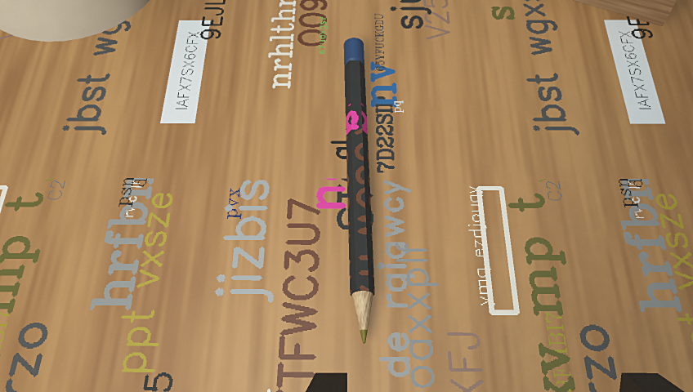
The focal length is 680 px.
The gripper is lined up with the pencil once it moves 2 centimetres left and 0 centimetres up.
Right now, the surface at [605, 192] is 13 centimetres from the gripper tips.
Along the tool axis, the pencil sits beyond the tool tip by 11 centimetres.
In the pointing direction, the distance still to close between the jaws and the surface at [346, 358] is 7 centimetres.
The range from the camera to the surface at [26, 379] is 20 centimetres.
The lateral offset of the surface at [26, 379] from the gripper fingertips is 12 centimetres left.
